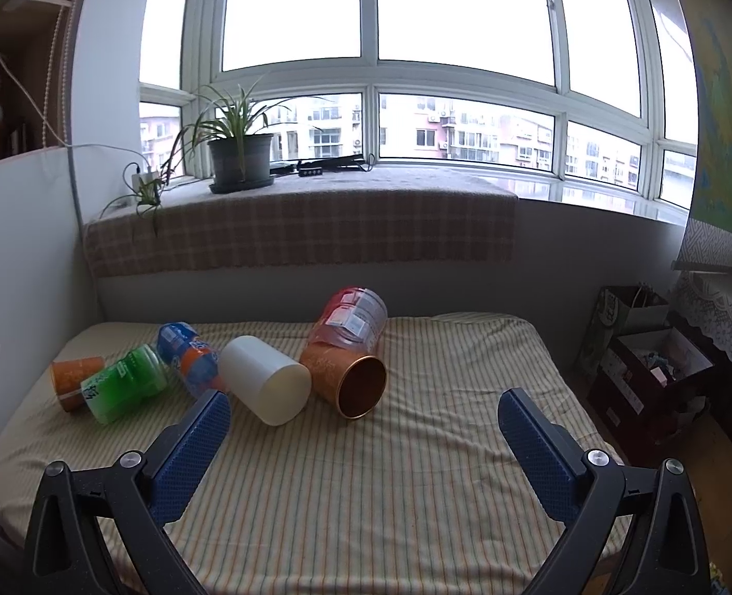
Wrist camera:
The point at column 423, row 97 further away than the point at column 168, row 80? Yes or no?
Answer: Yes
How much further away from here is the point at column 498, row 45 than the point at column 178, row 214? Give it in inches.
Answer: Around 18.4 inches
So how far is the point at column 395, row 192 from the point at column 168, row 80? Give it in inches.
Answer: Around 42.0 inches
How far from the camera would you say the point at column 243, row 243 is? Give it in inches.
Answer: Around 21.6 inches
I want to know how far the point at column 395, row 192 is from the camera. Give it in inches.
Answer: Around 20.7 inches
